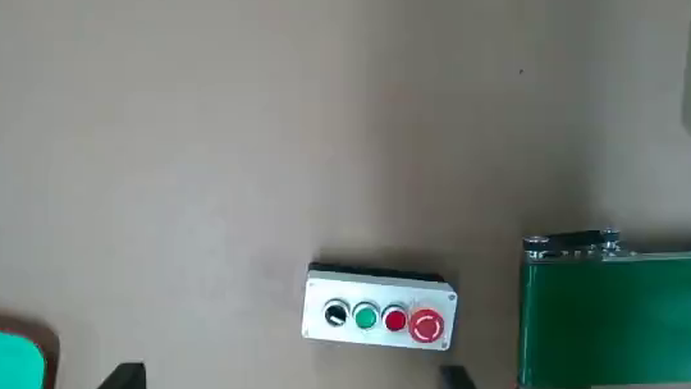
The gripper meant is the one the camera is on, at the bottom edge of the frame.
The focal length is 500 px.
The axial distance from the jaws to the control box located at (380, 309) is 38.9 cm.
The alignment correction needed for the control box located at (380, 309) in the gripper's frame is 6.7 cm right and 10.8 cm down.
